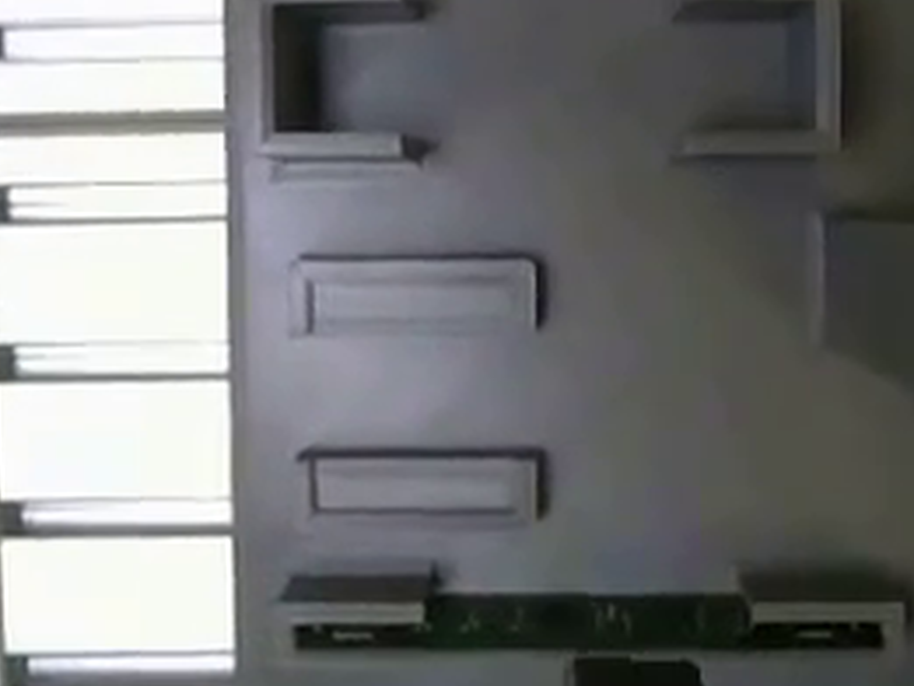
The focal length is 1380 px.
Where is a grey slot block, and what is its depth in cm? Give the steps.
Pixel: (341, 295)
Edge pixels: (291, 298), (536, 294)
Apparent span = √((536 - 291)² + (298 - 294)²) = 245 px
Physical span ≈ 5.8 cm
Distance from the camera = focal length · physical span / apparent span = 1380 · 5.8 / 245 = 32.7 cm
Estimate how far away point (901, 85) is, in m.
0.328
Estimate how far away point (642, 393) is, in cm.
33.3
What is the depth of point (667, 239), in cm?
33.0
